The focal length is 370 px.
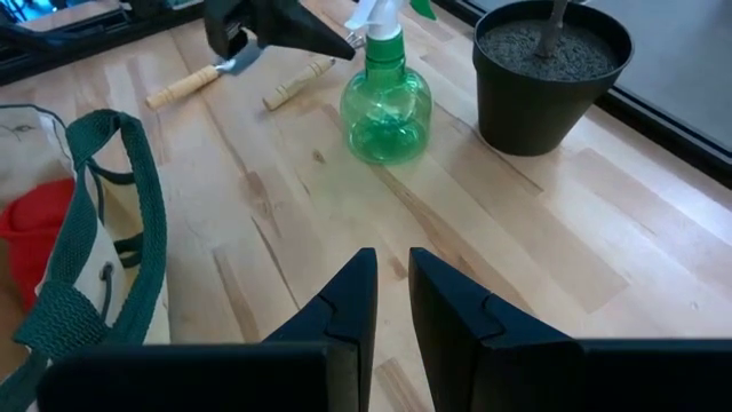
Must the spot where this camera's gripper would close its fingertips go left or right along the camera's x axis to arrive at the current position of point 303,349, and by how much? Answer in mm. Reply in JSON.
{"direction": "left", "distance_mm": 16}

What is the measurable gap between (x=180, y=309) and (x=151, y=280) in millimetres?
125

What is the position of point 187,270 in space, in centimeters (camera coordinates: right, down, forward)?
(-14.8, 5.7, 30.9)

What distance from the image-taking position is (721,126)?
59.32 inches

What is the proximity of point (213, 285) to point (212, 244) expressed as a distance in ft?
0.13

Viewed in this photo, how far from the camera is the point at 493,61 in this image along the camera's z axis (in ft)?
0.93

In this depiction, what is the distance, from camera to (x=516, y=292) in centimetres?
27.6

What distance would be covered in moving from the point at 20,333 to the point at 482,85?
1.075 feet

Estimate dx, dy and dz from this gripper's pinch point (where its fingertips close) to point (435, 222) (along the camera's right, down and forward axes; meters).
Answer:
(0.050, -0.001, 0.209)

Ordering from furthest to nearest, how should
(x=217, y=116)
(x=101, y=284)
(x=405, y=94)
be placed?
1. (x=217, y=116)
2. (x=405, y=94)
3. (x=101, y=284)

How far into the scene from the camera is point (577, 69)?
0.965 ft

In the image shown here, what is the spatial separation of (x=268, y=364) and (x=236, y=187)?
0.35 meters

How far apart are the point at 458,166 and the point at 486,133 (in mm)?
45

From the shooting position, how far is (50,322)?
13.2cm

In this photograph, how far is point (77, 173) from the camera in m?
0.18

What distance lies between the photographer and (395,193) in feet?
1.11

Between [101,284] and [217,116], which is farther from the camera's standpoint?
[217,116]

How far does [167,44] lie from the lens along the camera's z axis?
0.53 meters

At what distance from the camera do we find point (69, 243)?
0.16 m

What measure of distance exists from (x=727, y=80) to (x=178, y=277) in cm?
231.6

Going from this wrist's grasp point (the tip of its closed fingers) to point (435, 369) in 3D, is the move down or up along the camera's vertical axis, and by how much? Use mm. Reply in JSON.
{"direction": "down", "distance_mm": 19}

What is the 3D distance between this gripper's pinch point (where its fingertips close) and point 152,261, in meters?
0.14

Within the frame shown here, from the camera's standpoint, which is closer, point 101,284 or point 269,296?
point 101,284

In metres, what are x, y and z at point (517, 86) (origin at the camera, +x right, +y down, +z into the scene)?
(0.117, -0.088, 0.282)

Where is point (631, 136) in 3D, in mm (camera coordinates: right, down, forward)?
(259, -63, 356)

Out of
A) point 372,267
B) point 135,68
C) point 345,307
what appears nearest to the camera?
point 345,307

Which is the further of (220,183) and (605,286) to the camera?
(220,183)
